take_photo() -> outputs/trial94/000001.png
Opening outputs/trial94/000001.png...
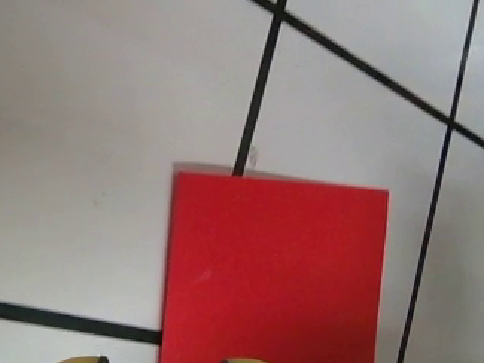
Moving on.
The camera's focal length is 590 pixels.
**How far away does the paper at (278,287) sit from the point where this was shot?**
185 millimeters

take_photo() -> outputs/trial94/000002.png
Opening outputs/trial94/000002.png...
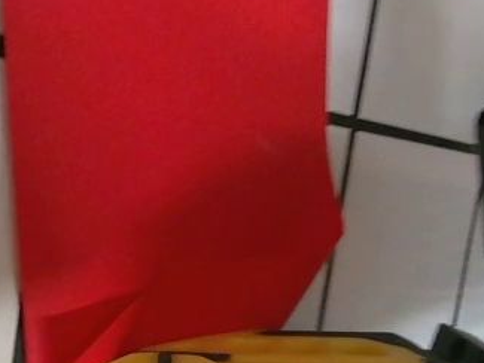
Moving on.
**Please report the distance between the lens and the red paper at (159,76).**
122 millimeters

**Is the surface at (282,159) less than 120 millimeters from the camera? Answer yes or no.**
no

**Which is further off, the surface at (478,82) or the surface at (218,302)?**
the surface at (478,82)

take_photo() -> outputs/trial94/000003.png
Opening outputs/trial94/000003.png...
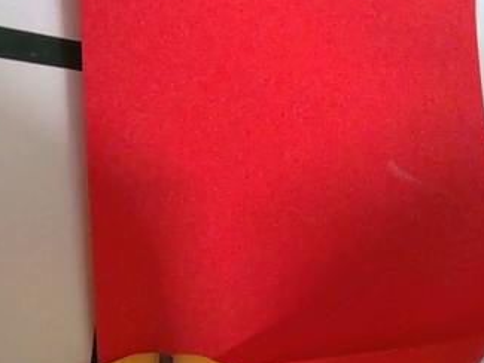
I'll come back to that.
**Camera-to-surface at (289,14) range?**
103 millimeters

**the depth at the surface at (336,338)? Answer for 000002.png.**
147 millimeters

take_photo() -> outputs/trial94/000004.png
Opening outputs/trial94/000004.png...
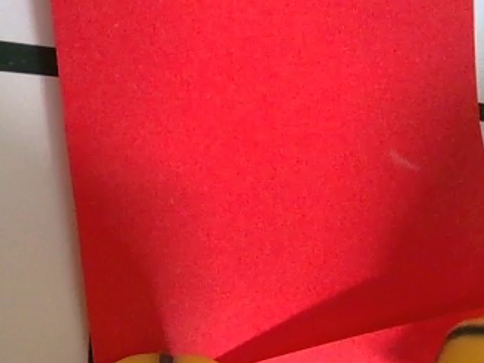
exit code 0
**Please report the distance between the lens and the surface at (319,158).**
110 millimeters

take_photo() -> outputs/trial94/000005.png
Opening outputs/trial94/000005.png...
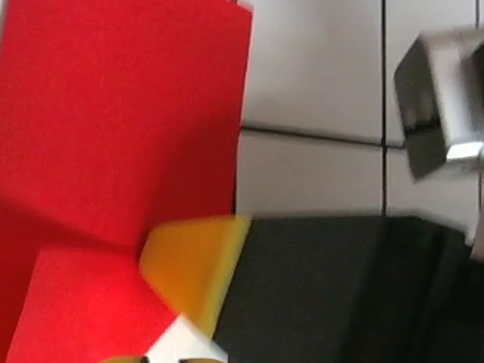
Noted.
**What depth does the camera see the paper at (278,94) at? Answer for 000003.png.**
103 millimeters

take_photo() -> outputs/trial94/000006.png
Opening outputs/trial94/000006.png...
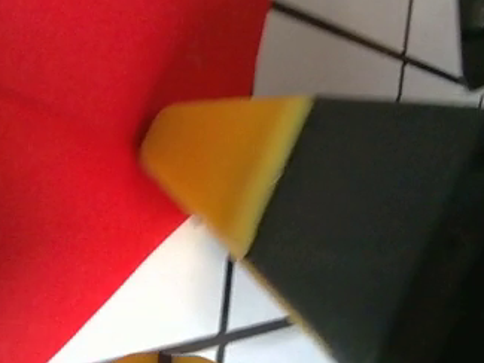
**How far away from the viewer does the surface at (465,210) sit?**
126 millimeters

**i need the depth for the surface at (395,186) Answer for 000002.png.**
204 millimeters

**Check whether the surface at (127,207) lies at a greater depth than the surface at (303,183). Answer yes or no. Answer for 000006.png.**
yes

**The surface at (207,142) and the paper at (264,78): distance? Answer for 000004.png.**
16 millimeters

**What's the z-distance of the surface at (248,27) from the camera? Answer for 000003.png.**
97 millimeters

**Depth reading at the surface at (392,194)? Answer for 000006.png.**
119 millimeters

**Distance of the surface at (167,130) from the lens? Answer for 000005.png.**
194 millimeters

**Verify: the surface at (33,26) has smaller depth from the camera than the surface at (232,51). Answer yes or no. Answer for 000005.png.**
yes

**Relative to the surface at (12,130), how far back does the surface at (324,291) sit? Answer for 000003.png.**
41 millimeters

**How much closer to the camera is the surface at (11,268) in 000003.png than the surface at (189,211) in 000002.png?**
57 millimeters

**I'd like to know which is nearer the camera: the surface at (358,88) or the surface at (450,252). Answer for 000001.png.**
the surface at (358,88)

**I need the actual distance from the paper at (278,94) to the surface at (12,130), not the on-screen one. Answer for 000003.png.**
47 millimeters

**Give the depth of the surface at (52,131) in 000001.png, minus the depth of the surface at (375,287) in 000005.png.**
-27 millimeters

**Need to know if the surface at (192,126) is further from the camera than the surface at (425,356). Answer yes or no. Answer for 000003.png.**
no

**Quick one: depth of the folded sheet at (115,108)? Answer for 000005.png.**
180 millimeters

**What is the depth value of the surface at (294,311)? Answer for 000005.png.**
156 millimeters

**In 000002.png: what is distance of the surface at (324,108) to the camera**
166 millimeters

